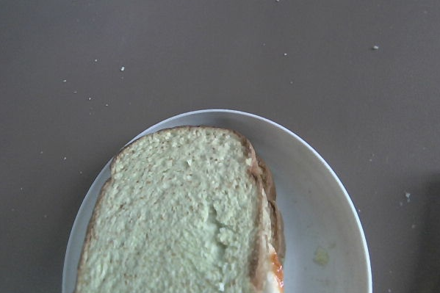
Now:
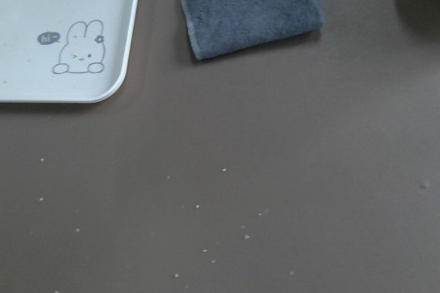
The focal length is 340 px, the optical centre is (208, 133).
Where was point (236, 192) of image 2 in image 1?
out of view
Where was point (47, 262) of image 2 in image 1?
[358, 19]
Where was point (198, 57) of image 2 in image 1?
out of view
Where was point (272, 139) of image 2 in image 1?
out of view
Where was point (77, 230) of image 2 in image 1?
out of view
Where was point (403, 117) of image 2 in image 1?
out of view
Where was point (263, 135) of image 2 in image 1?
out of view
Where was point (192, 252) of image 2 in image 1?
out of view
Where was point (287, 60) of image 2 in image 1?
out of view
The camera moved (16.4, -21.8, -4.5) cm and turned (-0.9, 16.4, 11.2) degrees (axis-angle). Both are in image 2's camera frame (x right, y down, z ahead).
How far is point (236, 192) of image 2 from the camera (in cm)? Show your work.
Match in image 1: out of view, so can't triangulate
Depth ≈ 29.2 cm
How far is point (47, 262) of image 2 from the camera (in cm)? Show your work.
Match in image 1: (358, 19)
Lens distortion: small
Corrected for the turn = (358, 19) rotated by (0.9, -16.4, -11.2) degrees = (230, 5)
Parallax in y = 5 − 262 = -257 px
Pixels from centre = 5 − 133 = -128 px
Depth = (focal length × move down − pixels from centre × move ahead) / parallax = (340 × (-21.8) − (-128) × (-4.5)) / (-257) = (-7412 − 576) / (-257) = -7988 / (-257) = 31.1 cm
